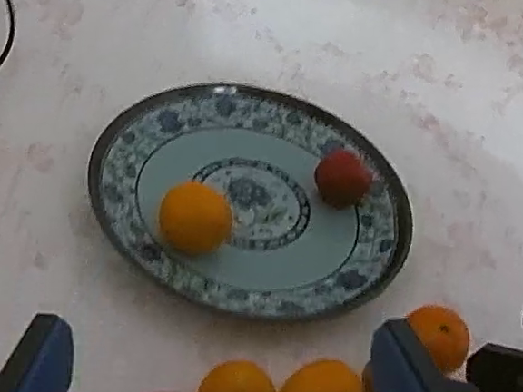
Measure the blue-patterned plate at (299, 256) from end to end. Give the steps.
True size ≈ 17.5 cm
Endpoints: (91, 160), (410, 244)
Size in the image = √((410 − 91)² + (244 − 160)²) = 330 px
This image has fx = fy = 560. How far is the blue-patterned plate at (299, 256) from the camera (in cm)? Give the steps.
Distance = focal length × true size ÷ size in the image = 560 × 17.5 ÷ 330 = 29.7 cm
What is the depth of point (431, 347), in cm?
23.0
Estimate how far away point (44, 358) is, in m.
0.098
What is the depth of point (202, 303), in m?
0.237
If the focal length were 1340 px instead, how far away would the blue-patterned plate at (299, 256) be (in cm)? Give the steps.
Distance = focal length × true size ÷ size in the image = 1340 × 17.5 ÷ 330 = 71.1 cm
